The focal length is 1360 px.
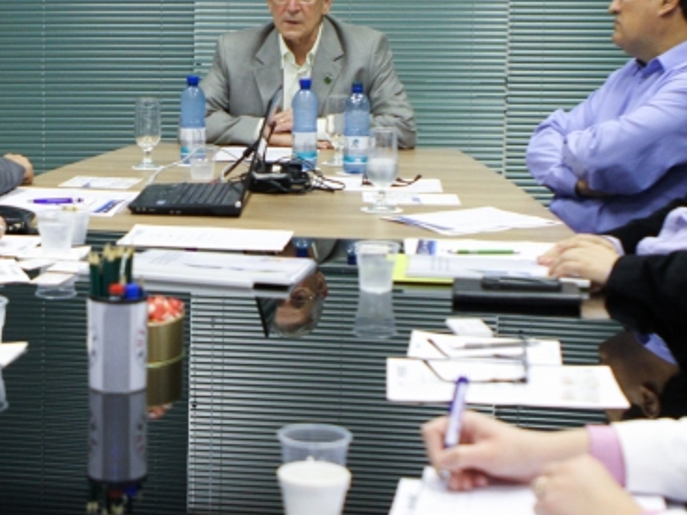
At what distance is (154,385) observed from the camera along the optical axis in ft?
5.52

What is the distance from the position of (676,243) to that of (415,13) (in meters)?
2.69

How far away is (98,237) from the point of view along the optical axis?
2765 millimetres

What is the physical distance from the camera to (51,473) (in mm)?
1350

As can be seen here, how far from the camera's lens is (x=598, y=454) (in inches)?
52.3

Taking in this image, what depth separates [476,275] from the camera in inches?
94.9

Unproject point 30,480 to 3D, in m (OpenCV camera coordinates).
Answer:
(-0.31, 0.22, 1.33)

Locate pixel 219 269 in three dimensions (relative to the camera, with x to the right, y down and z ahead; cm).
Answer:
(-22, 2, 237)

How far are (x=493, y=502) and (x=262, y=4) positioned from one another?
4.18 m

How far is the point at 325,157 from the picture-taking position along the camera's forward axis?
4.29 m

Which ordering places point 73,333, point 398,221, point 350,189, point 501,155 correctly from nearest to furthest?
point 73,333, point 398,221, point 350,189, point 501,155

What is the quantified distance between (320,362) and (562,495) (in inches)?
25.5

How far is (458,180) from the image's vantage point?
3.87 m

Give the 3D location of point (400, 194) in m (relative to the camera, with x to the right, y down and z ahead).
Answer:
(0.14, -0.16, 3.48)

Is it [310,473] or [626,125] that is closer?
[310,473]

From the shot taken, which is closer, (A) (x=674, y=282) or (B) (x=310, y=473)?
(B) (x=310, y=473)

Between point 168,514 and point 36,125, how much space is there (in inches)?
174

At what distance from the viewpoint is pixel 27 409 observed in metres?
1.54

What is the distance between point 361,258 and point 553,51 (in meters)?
3.38

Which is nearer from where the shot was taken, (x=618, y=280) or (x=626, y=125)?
(x=618, y=280)

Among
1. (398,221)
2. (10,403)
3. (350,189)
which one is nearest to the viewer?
(10,403)

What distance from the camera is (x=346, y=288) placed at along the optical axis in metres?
2.30

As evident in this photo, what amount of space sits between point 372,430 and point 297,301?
2.33ft
